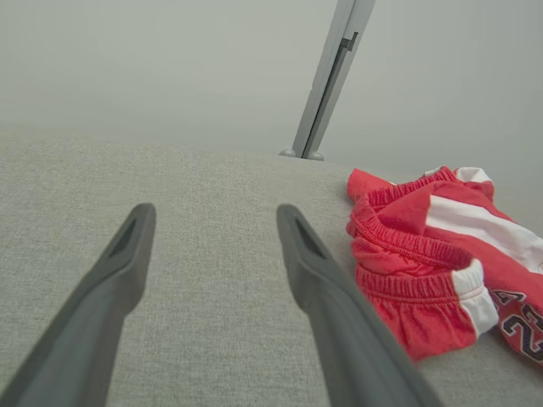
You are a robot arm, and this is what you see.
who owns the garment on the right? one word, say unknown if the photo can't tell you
Unknown
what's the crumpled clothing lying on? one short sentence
It's lying on a grey fabric-like surface.
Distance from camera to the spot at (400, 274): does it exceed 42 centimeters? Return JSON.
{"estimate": false}
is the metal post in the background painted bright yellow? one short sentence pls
No, the metal post is grey.
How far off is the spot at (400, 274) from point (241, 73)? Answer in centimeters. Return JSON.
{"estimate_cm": 55.1}
